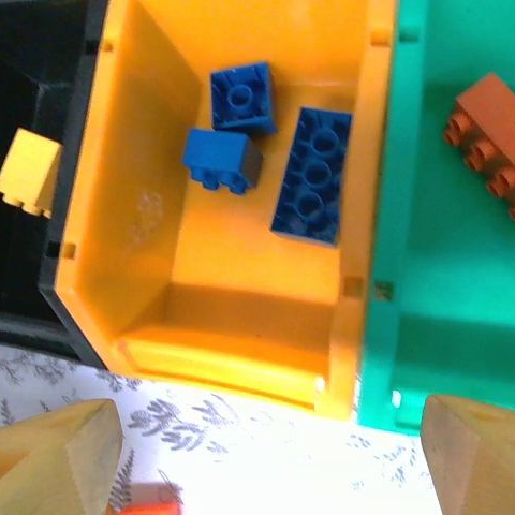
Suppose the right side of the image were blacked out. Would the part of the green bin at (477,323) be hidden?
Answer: Yes
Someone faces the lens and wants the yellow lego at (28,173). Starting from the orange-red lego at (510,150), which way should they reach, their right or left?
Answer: Right
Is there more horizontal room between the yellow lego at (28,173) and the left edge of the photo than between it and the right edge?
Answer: No
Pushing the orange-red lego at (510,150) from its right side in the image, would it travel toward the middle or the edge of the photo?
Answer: The middle
